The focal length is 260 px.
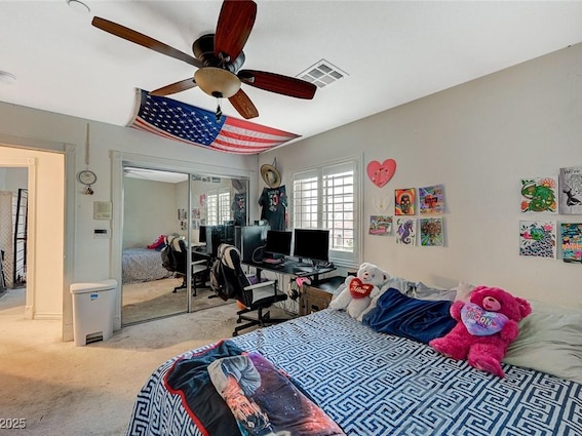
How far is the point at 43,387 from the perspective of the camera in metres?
2.12

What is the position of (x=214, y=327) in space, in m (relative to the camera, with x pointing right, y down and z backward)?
(-0.93, 1.33, -3.20)

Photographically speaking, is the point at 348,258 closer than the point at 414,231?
No

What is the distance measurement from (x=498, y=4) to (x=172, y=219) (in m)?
3.88

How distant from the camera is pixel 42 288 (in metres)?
3.55

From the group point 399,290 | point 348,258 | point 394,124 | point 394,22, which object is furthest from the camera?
point 348,258

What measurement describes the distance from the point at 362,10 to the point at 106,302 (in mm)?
3544

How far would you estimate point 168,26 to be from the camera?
161cm

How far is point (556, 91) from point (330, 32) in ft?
5.30

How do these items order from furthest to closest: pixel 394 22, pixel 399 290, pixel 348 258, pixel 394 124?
pixel 348 258
pixel 394 124
pixel 399 290
pixel 394 22

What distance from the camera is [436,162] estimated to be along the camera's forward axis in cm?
236

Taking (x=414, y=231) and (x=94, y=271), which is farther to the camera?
(x=94, y=271)

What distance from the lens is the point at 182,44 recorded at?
179 cm

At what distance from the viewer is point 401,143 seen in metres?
2.62

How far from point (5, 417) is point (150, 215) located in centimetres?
228

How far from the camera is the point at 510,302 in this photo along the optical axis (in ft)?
5.02

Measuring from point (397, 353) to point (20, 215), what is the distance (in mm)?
6293

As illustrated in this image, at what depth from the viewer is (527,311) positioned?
1547 mm

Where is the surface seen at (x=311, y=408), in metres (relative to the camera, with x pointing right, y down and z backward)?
(0.08, 0.71, -0.97)

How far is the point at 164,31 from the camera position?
5.45 feet

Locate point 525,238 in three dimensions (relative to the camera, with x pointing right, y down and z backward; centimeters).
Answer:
(172, 15, -188)

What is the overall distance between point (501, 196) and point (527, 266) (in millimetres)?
541
